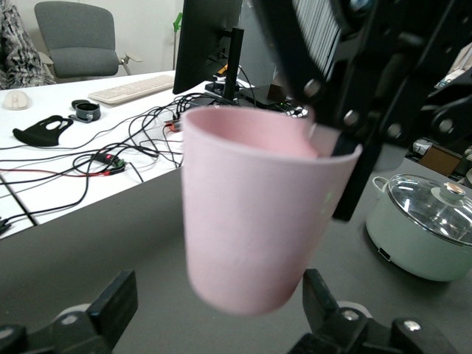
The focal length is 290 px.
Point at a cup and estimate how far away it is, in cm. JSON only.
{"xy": [262, 192], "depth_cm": 10.3}
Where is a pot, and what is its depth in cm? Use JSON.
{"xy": [418, 224], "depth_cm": 58.3}
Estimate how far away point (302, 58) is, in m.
0.12
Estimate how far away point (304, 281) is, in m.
0.15
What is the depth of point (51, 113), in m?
0.92
